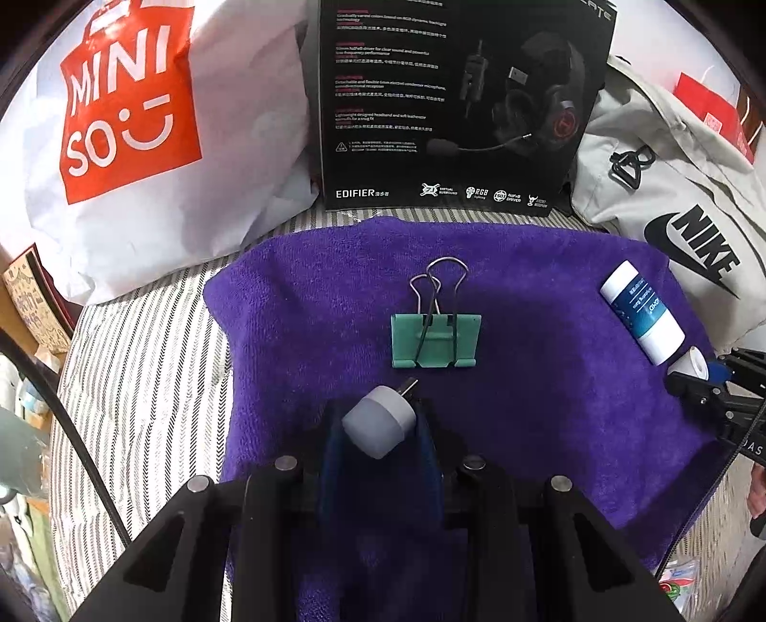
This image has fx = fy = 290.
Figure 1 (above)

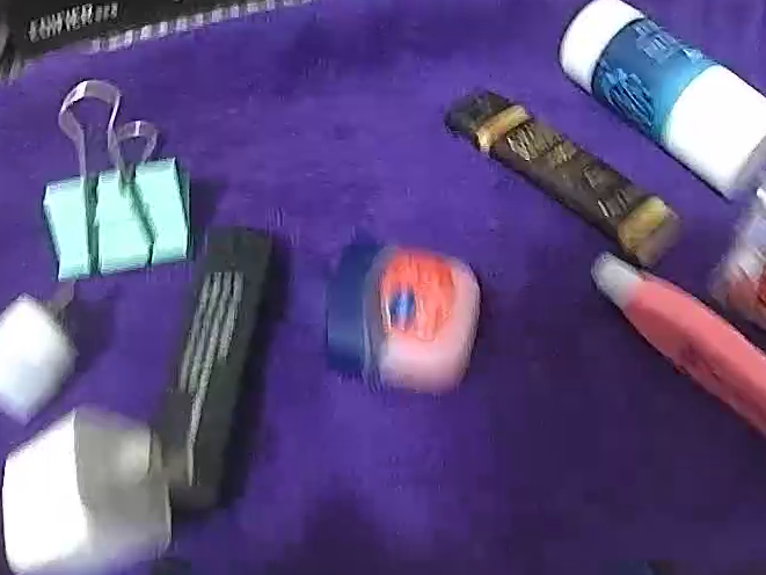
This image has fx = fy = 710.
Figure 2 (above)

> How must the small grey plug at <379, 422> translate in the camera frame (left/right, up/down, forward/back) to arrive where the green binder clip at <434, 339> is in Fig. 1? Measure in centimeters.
2.5 cm to the right; 3.1 cm up; 2.6 cm forward
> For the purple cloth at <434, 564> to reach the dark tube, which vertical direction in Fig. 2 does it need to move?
Up
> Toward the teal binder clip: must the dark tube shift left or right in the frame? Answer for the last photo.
Left
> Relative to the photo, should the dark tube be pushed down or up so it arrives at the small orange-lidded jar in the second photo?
Down
